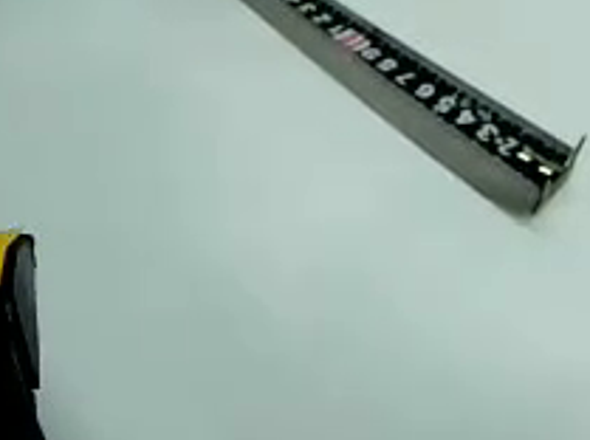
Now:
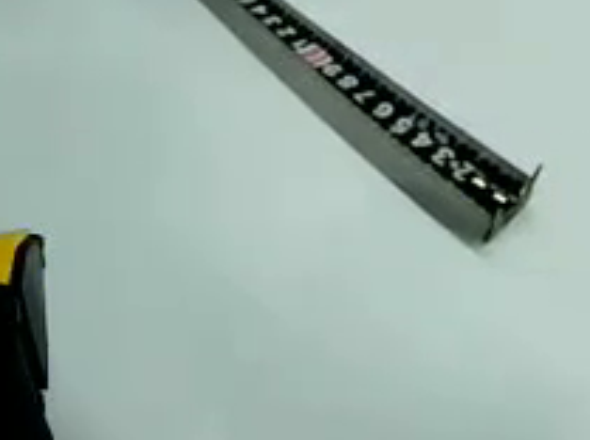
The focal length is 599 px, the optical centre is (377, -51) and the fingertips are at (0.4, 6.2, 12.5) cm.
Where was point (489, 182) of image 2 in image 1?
[534, 155]
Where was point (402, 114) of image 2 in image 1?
[444, 93]
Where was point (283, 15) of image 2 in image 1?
[317, 2]
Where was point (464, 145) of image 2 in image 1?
[507, 121]
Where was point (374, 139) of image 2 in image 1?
[417, 119]
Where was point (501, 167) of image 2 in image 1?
[544, 141]
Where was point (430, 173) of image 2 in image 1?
[475, 149]
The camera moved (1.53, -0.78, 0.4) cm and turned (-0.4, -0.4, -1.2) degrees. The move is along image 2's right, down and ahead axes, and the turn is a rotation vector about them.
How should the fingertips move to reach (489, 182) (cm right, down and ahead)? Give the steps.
Same point in image 1: (534, 155)
Lens distortion: large, but it mostly cancels out here
Without the rotation = (534, 155) rotated by (0.4, 0.4, 1.2) degrees = (534, 154)
Shift in x = 534 - 489 = 45 px
Pixels from centre = 534 - 377 = 157 px
Depth = (focal length * move right - pixels from centre * move ahead) / shift = (599 * 1.53 - 157 * 0.4) / 45 = (916.47 - 62.8) / 45 = 853.67 / 45 = 19.0 cm
Right of the camera ≈ 3.8 cm
Down from the camera ≈ 7.9 cm
Offset = (right, down, depth) - fingertips = (3.8, 7.9, 19.0) - (0.4, 6.2, 12.5) = (3.4, 1.7, 6.5) cm
Is that point where the fingertips would close? no
